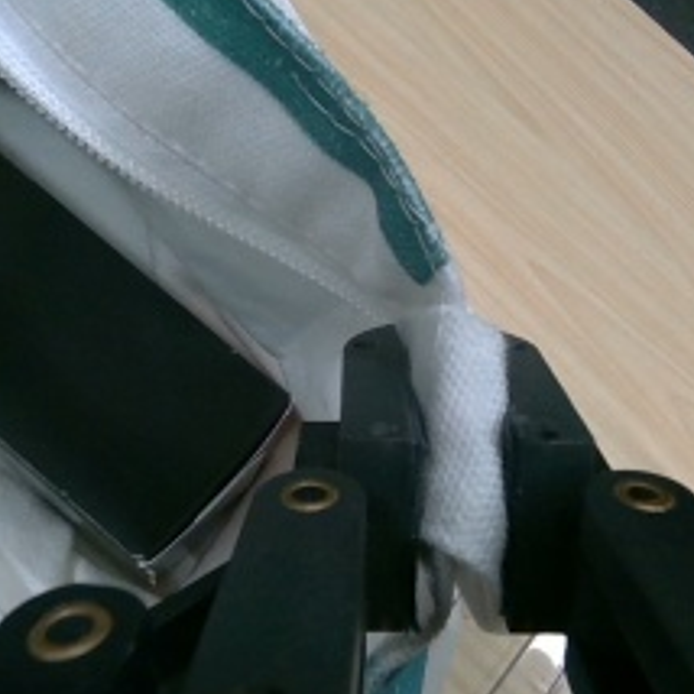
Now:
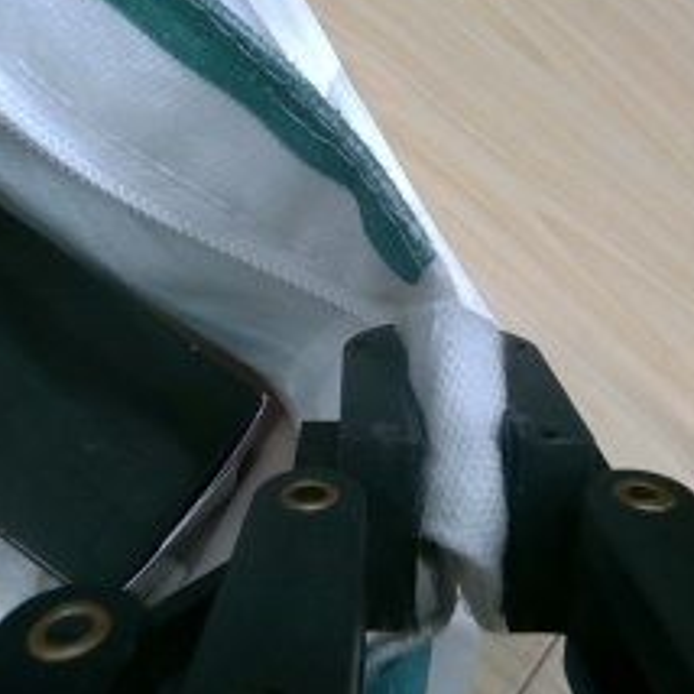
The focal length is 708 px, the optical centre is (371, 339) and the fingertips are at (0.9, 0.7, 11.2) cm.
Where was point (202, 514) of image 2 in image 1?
[221, 505]
